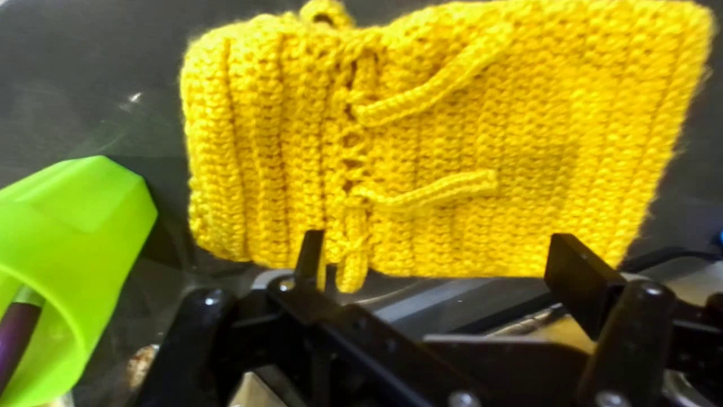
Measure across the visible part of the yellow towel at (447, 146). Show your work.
True span ≈ 23.6 cm
Edge pixels: (187, 146), (673, 146)
Span in pixels = 673 − 187 = 486 px
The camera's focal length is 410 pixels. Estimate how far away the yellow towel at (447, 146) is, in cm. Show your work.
Depth = focal length × true span ÷ span in pixels = 410 × 23.6 ÷ 486 = 19.9 cm
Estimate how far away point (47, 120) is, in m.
0.233
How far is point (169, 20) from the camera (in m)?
0.213
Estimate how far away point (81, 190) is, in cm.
20.5
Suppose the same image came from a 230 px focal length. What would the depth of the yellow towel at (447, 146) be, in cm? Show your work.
Depth = focal length × true span ÷ span in pixels = 230 × 23.6 ÷ 486 = 11.2 cm
